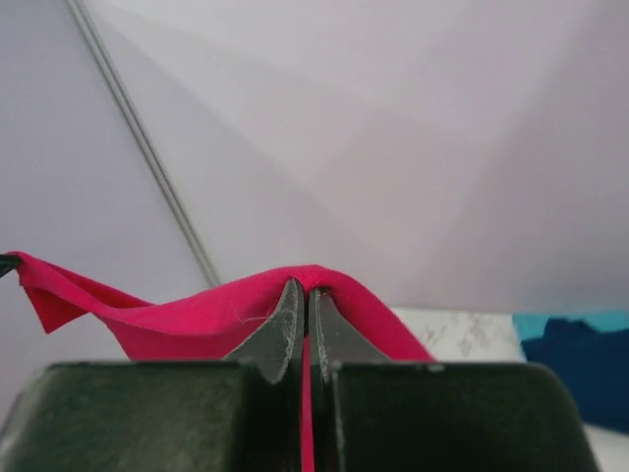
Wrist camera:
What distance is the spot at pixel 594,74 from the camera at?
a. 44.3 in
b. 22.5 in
b
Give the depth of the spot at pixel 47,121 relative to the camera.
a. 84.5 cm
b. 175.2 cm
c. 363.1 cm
a
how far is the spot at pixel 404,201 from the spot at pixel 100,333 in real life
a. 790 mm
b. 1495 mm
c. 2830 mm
a
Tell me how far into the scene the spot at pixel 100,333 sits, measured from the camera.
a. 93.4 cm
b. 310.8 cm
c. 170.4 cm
a
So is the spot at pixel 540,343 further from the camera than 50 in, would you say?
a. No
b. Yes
a
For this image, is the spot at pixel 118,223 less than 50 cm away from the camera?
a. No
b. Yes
a
